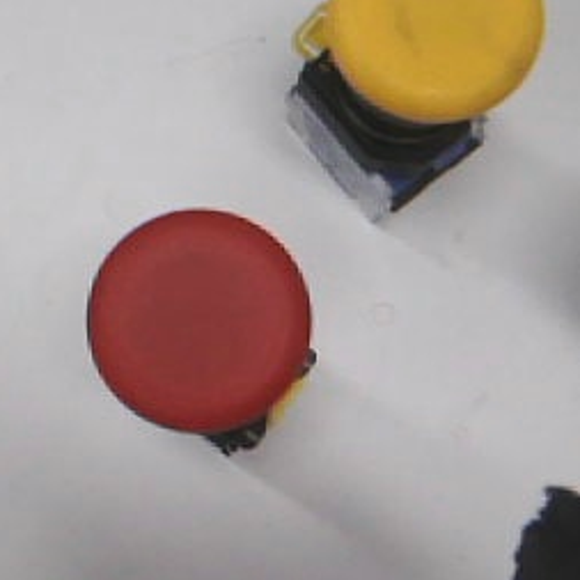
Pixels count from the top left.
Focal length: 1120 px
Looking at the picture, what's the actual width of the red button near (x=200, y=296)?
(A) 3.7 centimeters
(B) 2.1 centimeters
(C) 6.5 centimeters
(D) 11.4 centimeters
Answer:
A
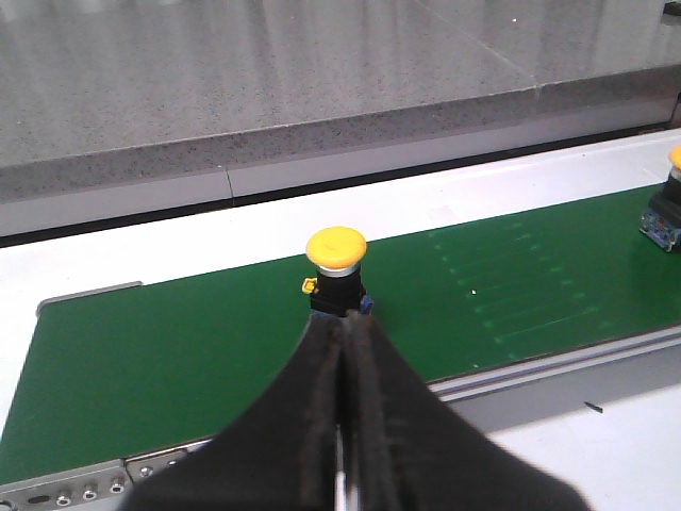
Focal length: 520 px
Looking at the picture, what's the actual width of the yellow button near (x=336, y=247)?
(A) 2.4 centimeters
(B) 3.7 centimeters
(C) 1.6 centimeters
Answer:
B
